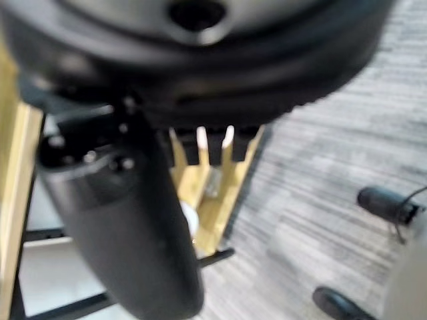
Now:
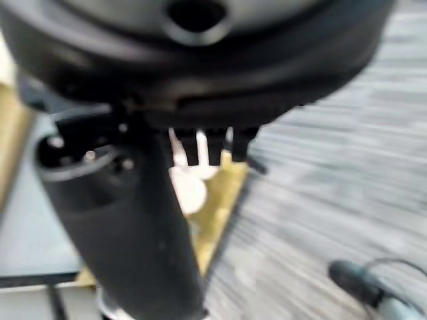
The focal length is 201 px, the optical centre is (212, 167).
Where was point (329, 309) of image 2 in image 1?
[358, 233]
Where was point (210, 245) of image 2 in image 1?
[236, 187]
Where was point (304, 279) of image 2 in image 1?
[332, 209]
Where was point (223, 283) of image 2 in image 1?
[249, 223]
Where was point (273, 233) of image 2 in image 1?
[299, 171]
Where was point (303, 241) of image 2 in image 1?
[331, 174]
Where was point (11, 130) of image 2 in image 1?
hidden
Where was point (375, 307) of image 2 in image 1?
[409, 224]
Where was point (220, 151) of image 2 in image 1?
on the gripper
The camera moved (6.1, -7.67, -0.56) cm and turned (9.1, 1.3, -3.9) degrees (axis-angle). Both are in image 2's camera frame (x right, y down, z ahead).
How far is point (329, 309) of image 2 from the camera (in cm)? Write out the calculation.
In image 1: (358, 233)
Lens distortion: small
Corrected for the turn = (358, 233) rotated by (-9.1, -1.3, 3.9) degrees = (355, 280)
Shift in y = 280 - 309 = -29 px
Pixels from centre = 280 - 167 = 113 px
Depth = (focal length * move down - pixels from centre * move ahead) / shift = (201 * (-7.67) - 113 * (-0.56)) / (-29) = (-1541.67 - (-63.28)) / (-29) = -1478.39 / (-29) = 51.0 cm
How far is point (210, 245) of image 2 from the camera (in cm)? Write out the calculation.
In image 1: (236, 187)
Lens distortion: small
Corrected for the turn = (236, 187) rotated by (-9.1, -1.3, 3.9) degrees = (229, 221)
Shift in y = 221 - 245 = -24 px
Pixels from centre = 221 - 167 = 54 px
Depth = (focal length * move down - pixels from centre * move ahead) / shift = (201 * (-7.67) - 54 * (-0.56)) / (-24) = (-1541.67 - (-30.24)) / (-24) = -1511.43 / (-24) = 63.0 cm
